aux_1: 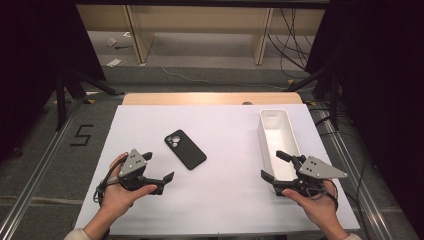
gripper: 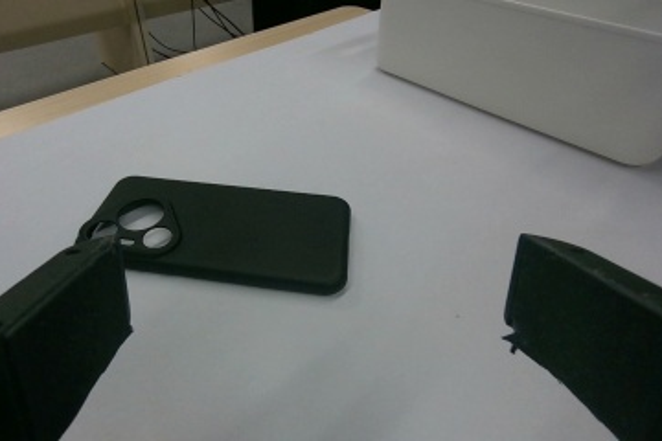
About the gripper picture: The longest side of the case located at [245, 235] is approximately 16.4 cm.
